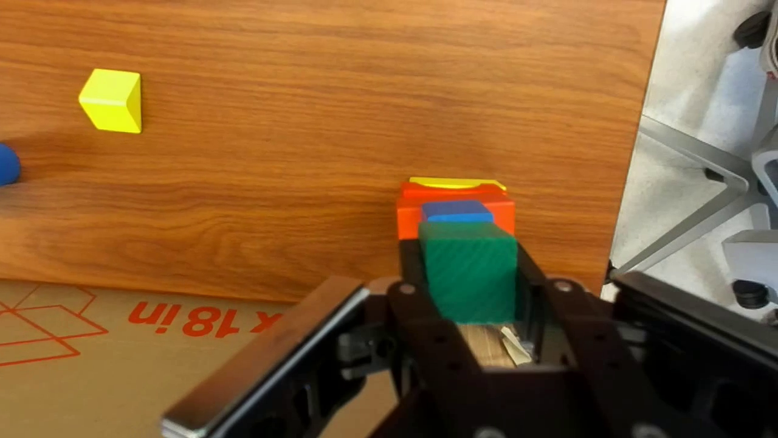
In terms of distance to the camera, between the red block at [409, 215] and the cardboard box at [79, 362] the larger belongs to the cardboard box.
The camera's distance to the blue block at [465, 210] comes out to 20.8 centimetres.
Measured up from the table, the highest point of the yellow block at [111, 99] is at 2.3 centimetres.
